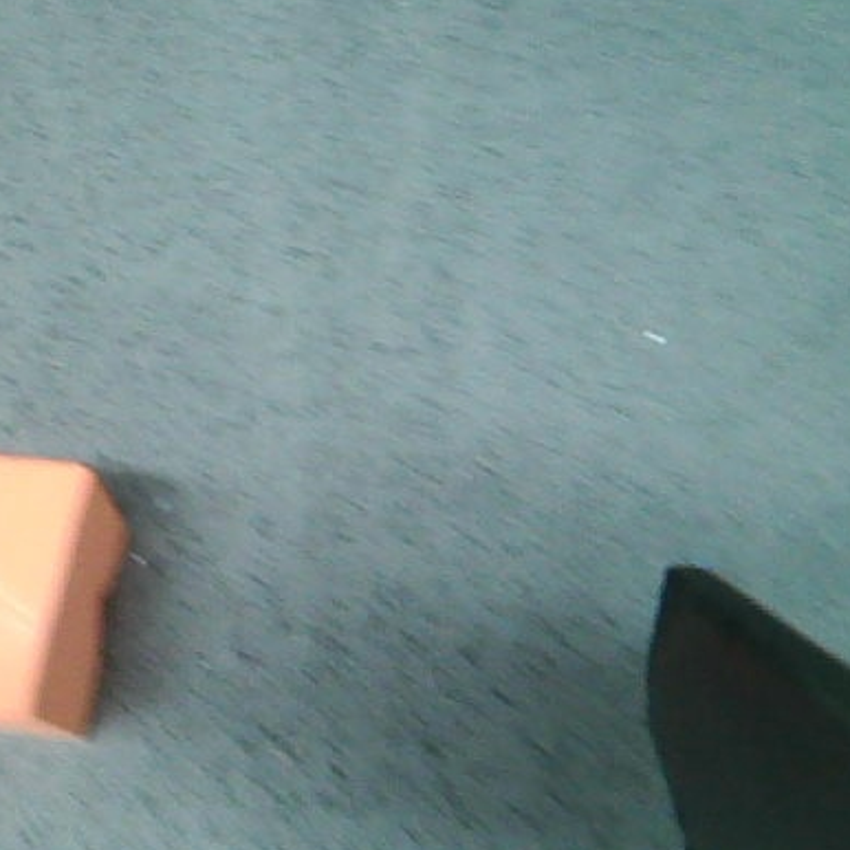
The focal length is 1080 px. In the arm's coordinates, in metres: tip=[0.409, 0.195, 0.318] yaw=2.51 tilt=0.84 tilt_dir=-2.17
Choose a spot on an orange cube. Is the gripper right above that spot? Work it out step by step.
Orange cube: pixel (12, 542)
Going straight down, the gripper lands at: (340, 819)
Error right in the picture: about -0.076 m
Error up in the picture: about 0.057 m
Picture right, in the arm's axes = (cos(yaw), sin(yaw)) = (cos(2.51), sin(2.51)) = (-0.807, 0.590)
Picture up, in the arm's axes = (-sin(yaw), cos(yaw)) = (-0.590, -0.807)
Move = error right * picture right + error up * picture up = -0.076 * (-0.807, 0.590) + 0.057 * (-0.590, -0.807) = (0.028, -0.091) m
New position = tip + move = (0.409, 0.195) + (0.028, -0.091) = (0.437, 0.104) m
Length of the move = sqrt(0.028^2 + (-0.091)^2) = 0.095 m
Lined up (within 0.02 m)? 0.095 >= 0.02, so no
